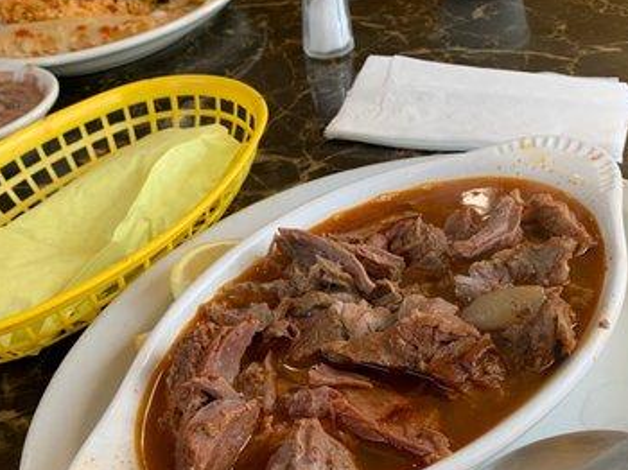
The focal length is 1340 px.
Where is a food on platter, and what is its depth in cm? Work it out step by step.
Pixel: (368, 347)
Endpoints: (142, 469), (594, 221)
Apparent size = √((594 - 142)² + (469 - 221)²) = 516 px
Physical size ≈ 17.9 cm
Distance from the camera = focal length · physical size / apparent size = 1340 · 17.9 / 516 = 46.5 cm
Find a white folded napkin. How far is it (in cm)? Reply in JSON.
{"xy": [479, 106], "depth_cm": 62.4}
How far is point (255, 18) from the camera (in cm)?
78.5
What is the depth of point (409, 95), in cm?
64.3
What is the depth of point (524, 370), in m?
0.457
